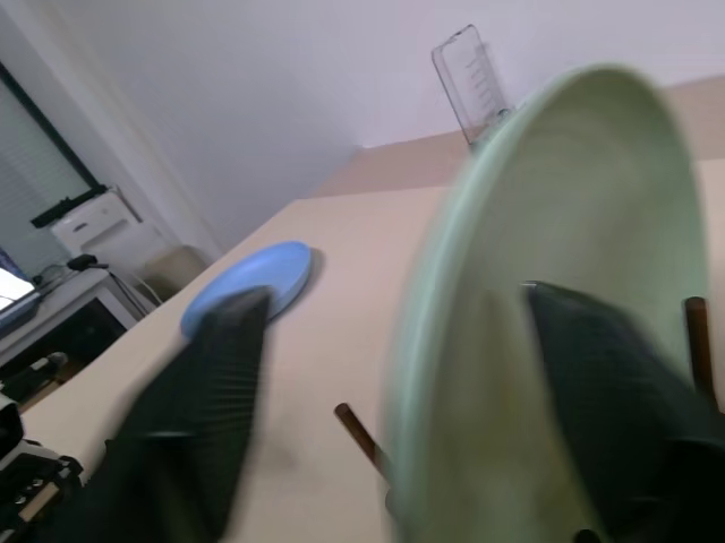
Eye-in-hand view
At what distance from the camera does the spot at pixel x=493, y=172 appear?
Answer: 8.7 cm
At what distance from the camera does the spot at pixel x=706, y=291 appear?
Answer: 17.6 cm
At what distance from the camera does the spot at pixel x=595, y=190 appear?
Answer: 14.3 cm
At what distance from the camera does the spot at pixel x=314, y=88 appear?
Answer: 87.6 cm
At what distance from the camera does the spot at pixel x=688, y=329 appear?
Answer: 16.2 cm
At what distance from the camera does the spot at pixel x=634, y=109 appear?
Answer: 13.4 cm
